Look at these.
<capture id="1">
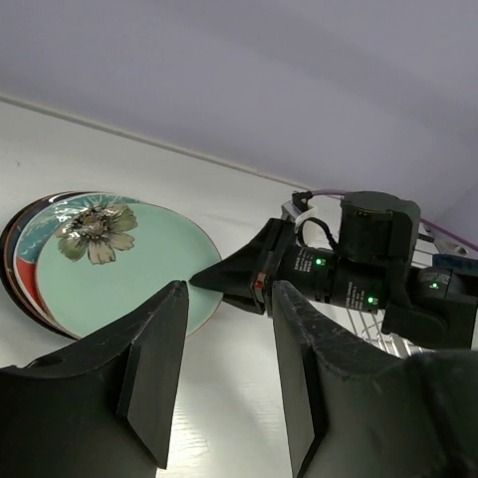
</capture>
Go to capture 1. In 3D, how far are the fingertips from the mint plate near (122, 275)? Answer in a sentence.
Measured at the fingertips, my distance to the mint plate near (122, 275) is 13.0 inches.
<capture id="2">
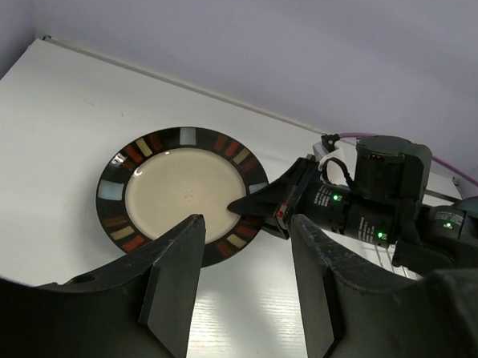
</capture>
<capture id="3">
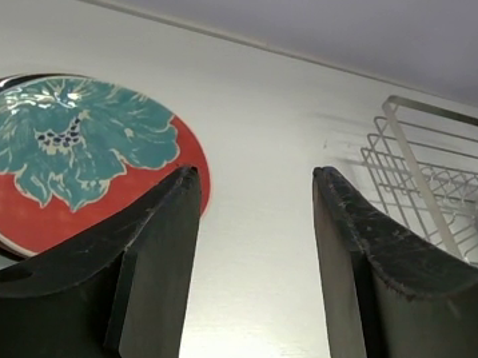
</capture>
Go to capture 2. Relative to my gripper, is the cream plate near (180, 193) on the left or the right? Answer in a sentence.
For alignment with the cream plate near (180, 193), the direction of travel is left.
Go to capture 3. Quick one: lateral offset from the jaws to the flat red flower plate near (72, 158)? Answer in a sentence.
Lining my fingers up with the flat red flower plate near (72, 158) takes a sideways move of 7.0 inches left.
